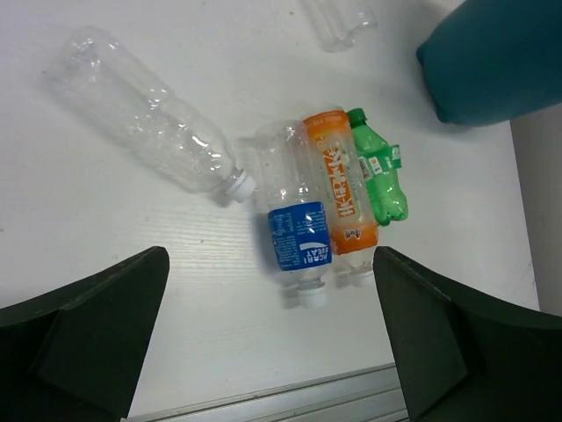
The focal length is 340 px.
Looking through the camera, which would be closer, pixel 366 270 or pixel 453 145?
pixel 366 270

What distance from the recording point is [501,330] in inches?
2.44

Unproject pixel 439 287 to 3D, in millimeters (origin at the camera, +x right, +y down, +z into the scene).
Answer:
(44, 20, 95)

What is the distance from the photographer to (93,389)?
9.2 cm

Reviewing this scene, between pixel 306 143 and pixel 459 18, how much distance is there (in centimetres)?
33.2

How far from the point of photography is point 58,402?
8.0 centimetres

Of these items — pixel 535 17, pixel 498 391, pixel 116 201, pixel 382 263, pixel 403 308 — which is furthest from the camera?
pixel 535 17

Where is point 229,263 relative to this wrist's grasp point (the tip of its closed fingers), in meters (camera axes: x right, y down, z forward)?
(-0.053, 0.035, 0.224)

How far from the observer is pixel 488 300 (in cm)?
8.6

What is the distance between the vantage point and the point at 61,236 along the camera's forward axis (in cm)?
30.3

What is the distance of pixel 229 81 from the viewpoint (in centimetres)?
41.3

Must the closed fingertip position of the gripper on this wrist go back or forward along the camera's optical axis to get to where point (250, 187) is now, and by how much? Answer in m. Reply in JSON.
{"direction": "forward", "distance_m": 0.216}

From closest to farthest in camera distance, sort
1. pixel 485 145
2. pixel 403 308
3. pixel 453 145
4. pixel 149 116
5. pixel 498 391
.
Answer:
pixel 498 391 < pixel 403 308 < pixel 149 116 < pixel 453 145 < pixel 485 145

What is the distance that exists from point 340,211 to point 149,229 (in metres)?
0.21

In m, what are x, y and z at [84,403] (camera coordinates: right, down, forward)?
(-0.052, 0.049, 0.089)

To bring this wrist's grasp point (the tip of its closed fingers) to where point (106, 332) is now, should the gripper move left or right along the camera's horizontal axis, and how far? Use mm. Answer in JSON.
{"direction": "left", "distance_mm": 46}

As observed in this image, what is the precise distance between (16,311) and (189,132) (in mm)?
320

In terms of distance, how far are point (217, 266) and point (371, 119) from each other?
325 millimetres

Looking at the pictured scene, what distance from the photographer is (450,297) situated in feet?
0.29

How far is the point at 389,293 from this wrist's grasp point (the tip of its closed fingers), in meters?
0.05

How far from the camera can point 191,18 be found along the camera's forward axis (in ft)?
1.32

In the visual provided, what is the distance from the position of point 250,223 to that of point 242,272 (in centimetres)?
5.5

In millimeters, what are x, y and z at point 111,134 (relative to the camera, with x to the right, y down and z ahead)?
(-171, -81, 338)

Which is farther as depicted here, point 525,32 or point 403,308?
point 525,32

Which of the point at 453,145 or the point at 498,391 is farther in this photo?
the point at 453,145

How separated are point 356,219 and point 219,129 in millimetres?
188

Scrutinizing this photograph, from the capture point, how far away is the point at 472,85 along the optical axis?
51.7 centimetres
